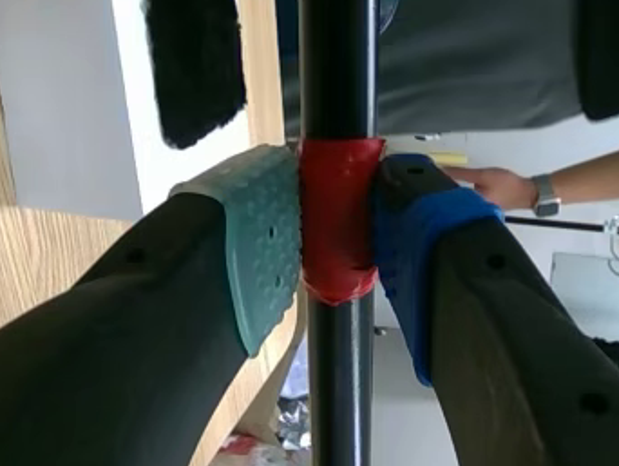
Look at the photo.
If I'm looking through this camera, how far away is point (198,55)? About 36.5 cm.
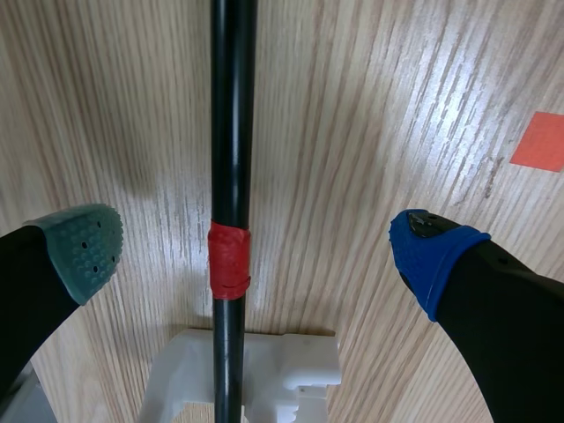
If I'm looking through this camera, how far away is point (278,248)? About 13.7 cm.
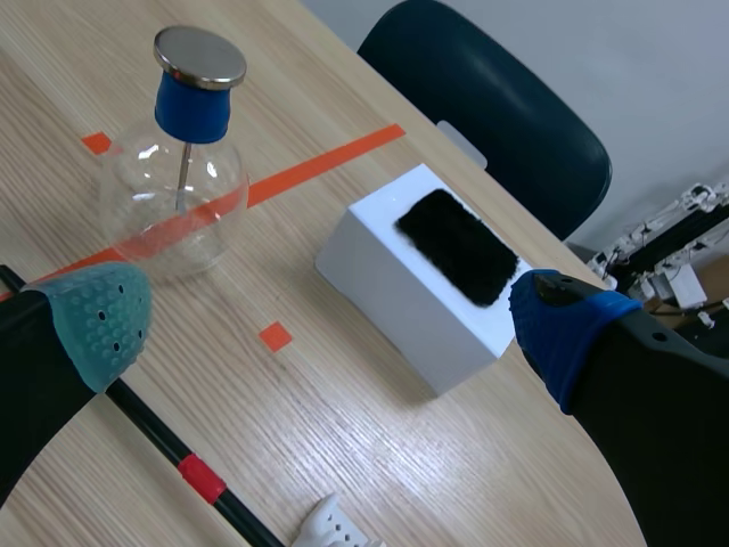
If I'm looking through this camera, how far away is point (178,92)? About 22.7 cm.
